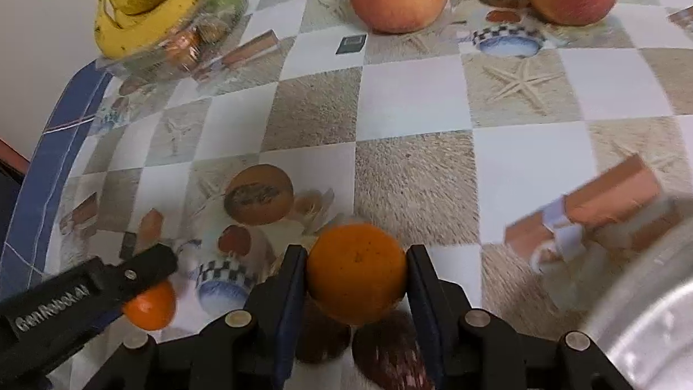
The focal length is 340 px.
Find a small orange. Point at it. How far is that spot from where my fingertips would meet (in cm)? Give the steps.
Where the fingertips would meet: pixel (355, 261), depth ≈ 12.9 cm
Small orange: pixel (355, 273), depth ≈ 10.2 cm
Ahead = object depth − fingertip depth = 10.2 − 12.9 = -2.7 cm
Right of the fingertips ≈ 0.0 cm
Down from the fingertips ≈ -0.4 cm
Straight-line distance = √(ahead² + right² + down²) = √((-2.7)² + 0.0² + (-0.4)²) = 2.7 cm
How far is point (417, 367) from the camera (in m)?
0.118
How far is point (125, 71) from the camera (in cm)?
31.1
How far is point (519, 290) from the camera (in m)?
0.136
